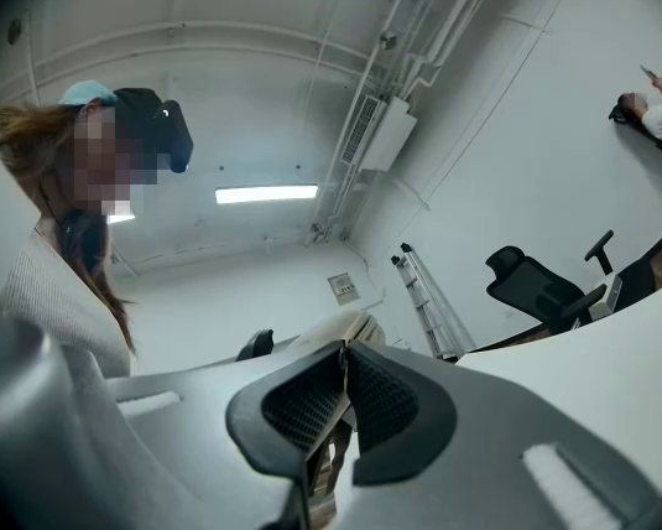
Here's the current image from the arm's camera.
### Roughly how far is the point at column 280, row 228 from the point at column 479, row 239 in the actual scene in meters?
2.88 m

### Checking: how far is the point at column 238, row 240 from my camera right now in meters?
2.94 m

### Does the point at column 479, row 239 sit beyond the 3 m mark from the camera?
No

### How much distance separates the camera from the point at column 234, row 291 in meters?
2.61 m

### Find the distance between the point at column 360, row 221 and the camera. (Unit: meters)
3.33 m

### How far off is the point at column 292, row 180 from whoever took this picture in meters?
2.53 m

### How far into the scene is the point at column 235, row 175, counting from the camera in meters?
2.12 m

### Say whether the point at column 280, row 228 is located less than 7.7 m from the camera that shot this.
Yes

